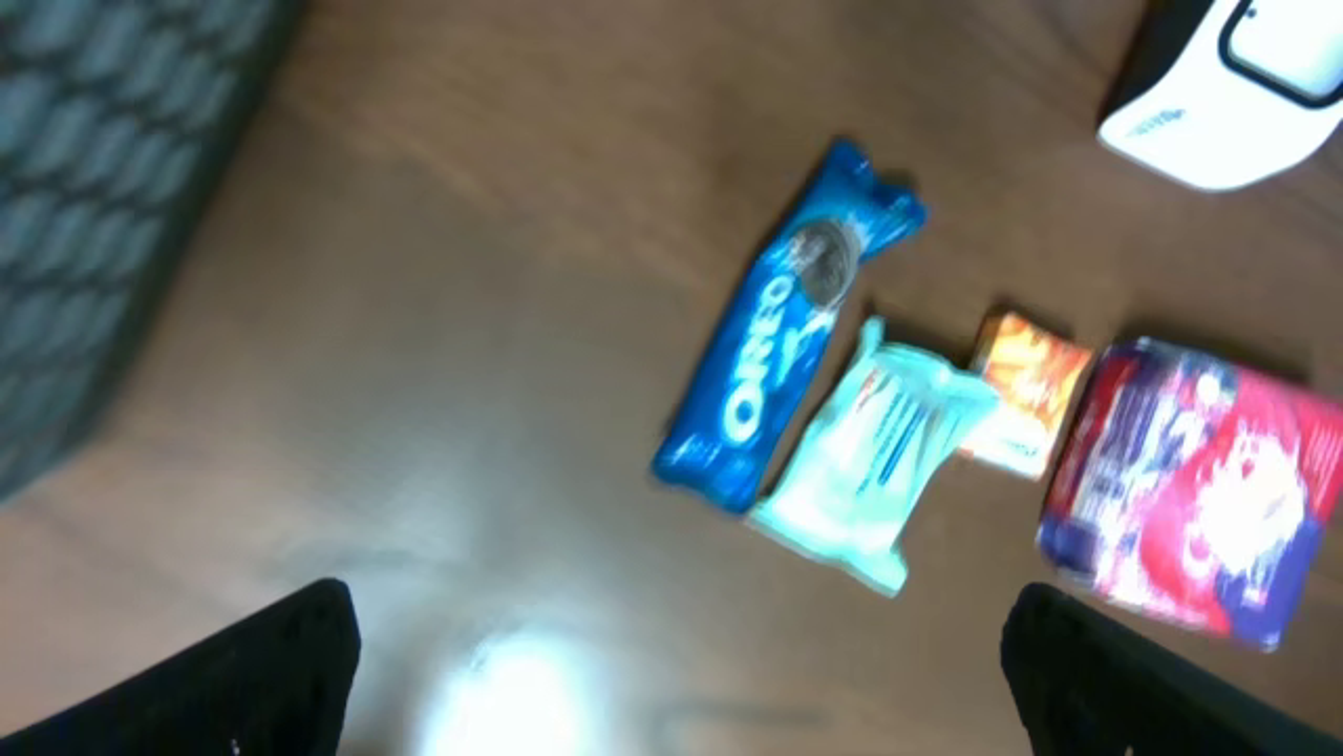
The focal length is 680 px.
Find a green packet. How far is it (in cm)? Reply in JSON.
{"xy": [903, 410], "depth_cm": 33.6}
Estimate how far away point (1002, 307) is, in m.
0.383
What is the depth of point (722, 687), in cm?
37.9
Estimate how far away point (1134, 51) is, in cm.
38.2
